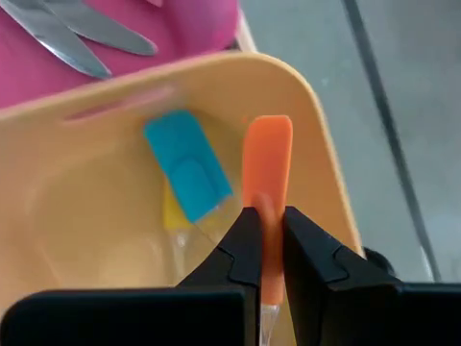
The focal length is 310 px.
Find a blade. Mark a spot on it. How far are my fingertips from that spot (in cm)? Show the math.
Where the fingertips would meet: pixel (275, 224), depth ≈ 10.9 cm
Blade: pixel (70, 49), depth ≈ 15.9 cm
Ahead = object depth − fingertip depth = 15.9 − 10.9 = 5.0 cm
Right of the fingertips ≈ -10.0 cm
Down from the fingertips ≈ -8.1 cm
Straight-line distance = √(ahead² + right² + down²) = √(5.0² + (-10.0)² + (-8.1)²) = 13.8 cm
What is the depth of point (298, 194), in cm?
15.9
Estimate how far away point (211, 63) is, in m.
0.114
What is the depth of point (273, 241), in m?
0.093
